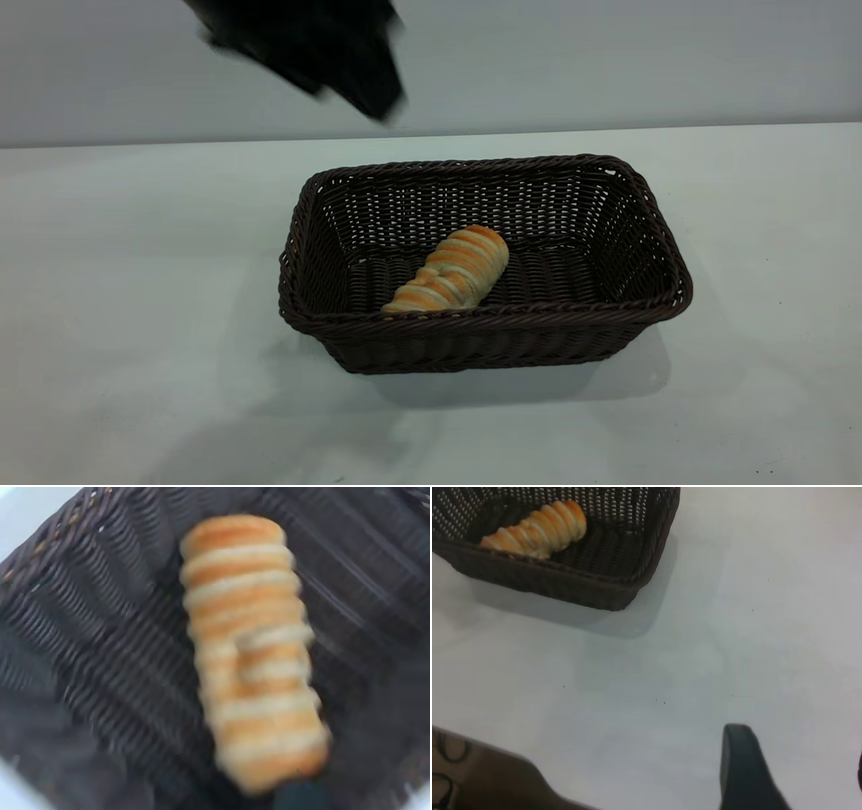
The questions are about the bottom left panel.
(1) I'm wondering how far the surface at (413, 591) is from the loaf @ (253, 652). Answer in centimetres. Digits only.
Solution: 13.5
(2) The loaf @ (253, 652) — depth, in centimetres? Digits only.
Solution: 33.4
(3) How far from the surface at (96, 566) is the surface at (100, 585), in centimetres? Digits only.
Solution: 2.1
(4) Taking depth into account, what's the distance between the surface at (313, 689) and the surface at (24, 517), in centimetres? Digits only.
Solution: 20.3
